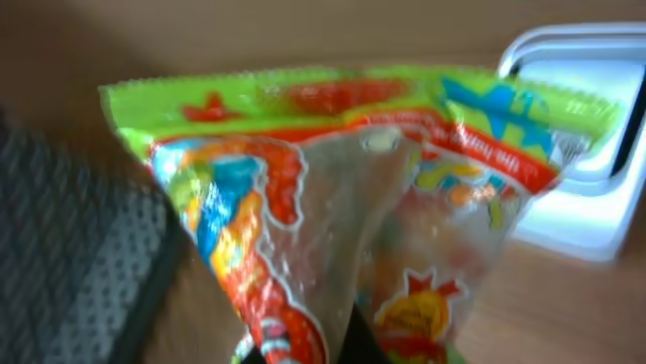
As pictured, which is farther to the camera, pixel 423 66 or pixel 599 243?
pixel 423 66

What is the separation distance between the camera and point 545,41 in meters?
0.21

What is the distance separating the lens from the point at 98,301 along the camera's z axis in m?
0.40

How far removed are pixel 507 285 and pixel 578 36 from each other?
17.6 centimetres

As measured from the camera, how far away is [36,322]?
35.2 centimetres

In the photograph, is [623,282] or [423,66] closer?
[623,282]

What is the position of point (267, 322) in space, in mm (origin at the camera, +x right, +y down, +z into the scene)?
(-10, 26, 61)

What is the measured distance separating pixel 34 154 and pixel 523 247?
1.537 feet

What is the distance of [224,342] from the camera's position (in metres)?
0.38

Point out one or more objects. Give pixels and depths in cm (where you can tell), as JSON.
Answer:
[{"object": "candy bag", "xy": [333, 192]}, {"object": "white scanner", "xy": [580, 217], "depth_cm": 19.3}]

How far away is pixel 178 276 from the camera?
0.47 metres

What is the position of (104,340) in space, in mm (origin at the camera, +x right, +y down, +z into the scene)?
(-277, 205, 417)

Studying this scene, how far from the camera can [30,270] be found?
34.1cm

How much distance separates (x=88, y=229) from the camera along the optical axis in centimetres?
38.2

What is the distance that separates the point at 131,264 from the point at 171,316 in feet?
0.29

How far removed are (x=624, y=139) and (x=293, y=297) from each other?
217mm

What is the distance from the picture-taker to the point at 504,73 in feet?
0.74

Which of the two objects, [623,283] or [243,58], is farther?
[243,58]
